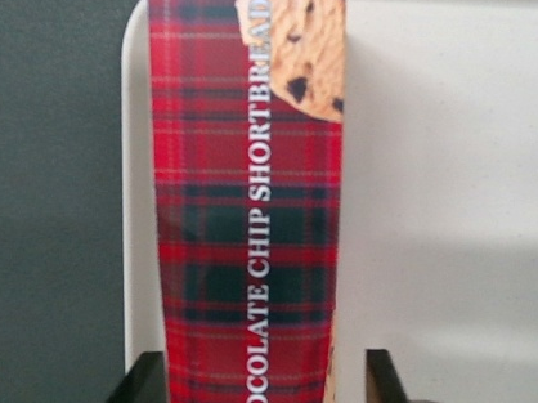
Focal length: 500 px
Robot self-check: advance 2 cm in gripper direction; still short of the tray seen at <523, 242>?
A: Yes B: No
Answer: A: Yes
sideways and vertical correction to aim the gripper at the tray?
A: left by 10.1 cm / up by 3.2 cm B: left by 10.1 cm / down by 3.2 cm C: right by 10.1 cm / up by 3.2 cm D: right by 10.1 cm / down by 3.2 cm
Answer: C: right by 10.1 cm / up by 3.2 cm
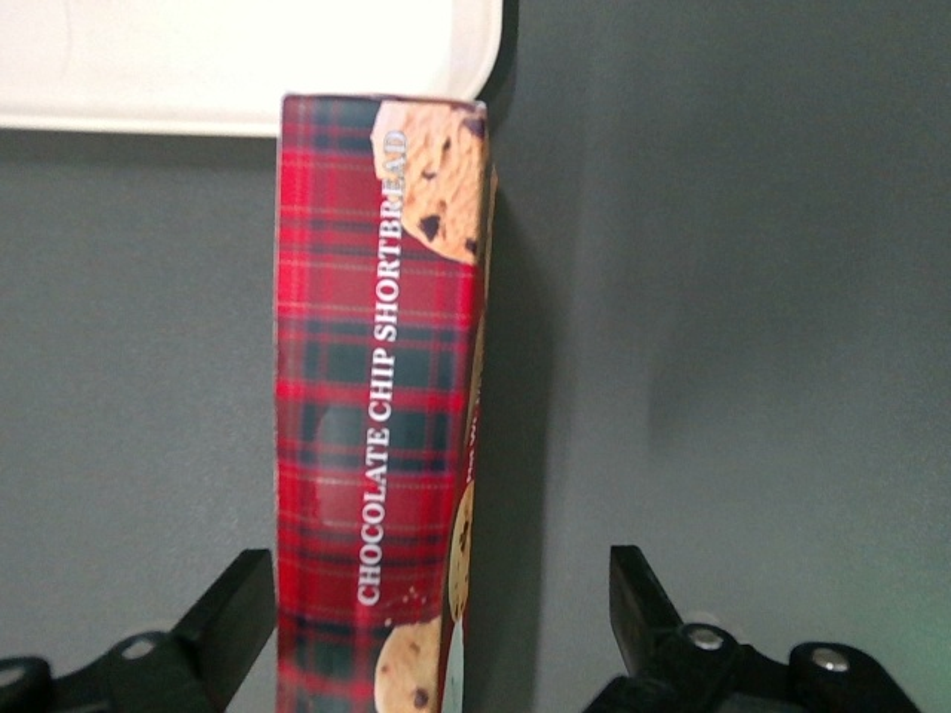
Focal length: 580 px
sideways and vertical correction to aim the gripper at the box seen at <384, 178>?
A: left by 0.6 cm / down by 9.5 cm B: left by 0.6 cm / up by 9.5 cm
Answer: B: left by 0.6 cm / up by 9.5 cm
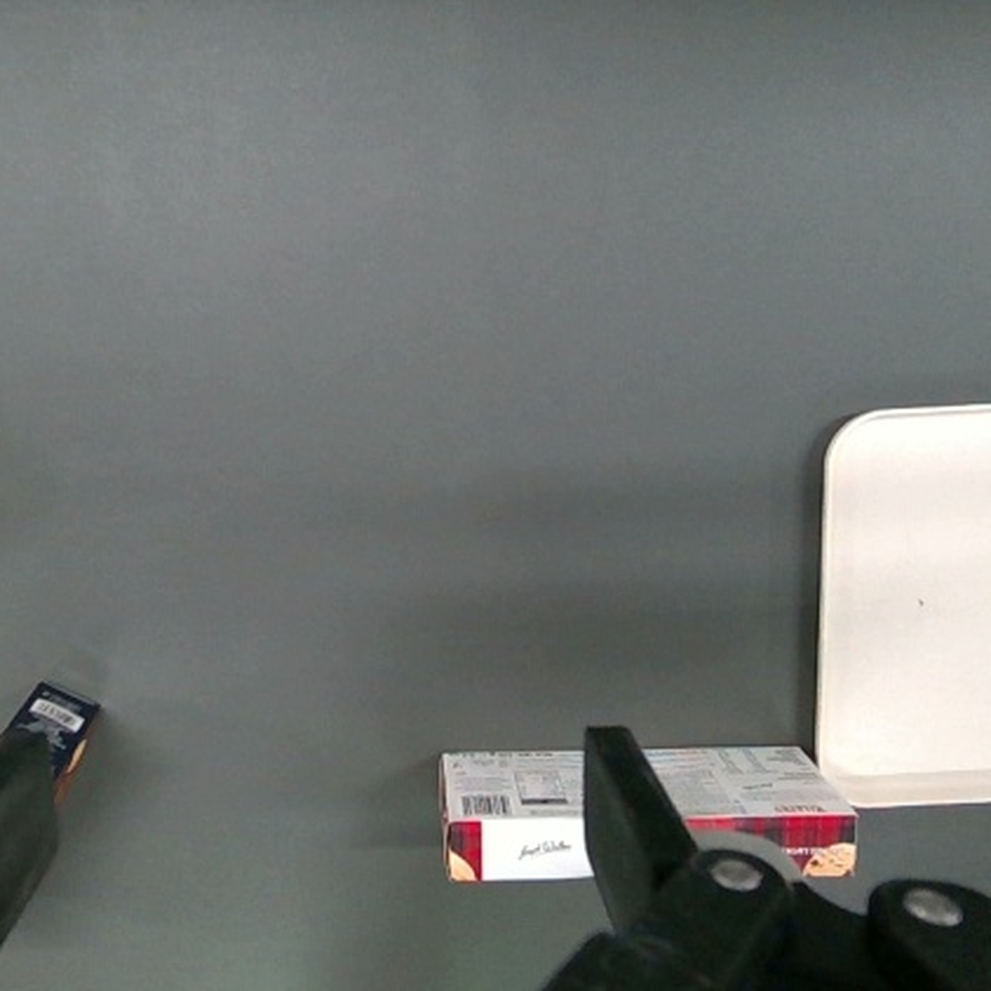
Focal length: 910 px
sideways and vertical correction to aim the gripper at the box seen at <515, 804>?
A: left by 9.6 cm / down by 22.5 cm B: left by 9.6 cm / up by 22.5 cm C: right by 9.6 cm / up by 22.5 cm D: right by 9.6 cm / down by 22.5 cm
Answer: D: right by 9.6 cm / down by 22.5 cm
